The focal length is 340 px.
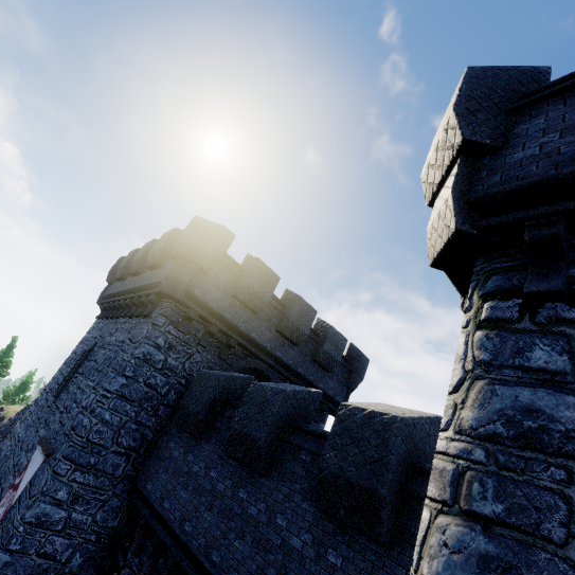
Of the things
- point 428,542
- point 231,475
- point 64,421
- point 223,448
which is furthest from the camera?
point 64,421

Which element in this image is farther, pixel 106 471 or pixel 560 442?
pixel 106 471

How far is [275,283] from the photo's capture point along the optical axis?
1390 centimetres

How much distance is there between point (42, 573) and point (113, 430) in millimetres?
3758

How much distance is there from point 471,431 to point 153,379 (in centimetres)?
1042

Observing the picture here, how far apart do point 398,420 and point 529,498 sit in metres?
2.94

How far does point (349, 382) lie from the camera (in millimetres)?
16948

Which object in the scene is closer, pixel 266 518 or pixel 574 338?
pixel 574 338

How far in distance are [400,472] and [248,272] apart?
9.24 meters

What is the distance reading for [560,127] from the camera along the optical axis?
162 inches

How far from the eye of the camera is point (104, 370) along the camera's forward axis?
12032mm

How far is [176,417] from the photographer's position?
11180mm

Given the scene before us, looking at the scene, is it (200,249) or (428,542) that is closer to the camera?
(428,542)

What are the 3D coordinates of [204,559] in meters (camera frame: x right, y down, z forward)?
(-1.72, 5.62, 6.99)

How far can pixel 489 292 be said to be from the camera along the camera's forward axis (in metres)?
3.95

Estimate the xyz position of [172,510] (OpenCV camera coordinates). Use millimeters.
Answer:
(-2961, 5693, 8591)

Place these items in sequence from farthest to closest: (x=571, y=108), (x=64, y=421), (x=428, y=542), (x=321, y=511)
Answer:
(x=64, y=421)
(x=321, y=511)
(x=571, y=108)
(x=428, y=542)

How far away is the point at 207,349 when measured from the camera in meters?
12.7

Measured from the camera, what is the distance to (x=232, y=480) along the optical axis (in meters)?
7.88

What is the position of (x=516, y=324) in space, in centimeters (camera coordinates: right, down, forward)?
(234, 38, 354)

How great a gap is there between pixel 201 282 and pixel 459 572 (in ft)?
35.7

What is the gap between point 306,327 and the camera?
48.6 feet

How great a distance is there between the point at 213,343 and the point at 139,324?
9.33 ft
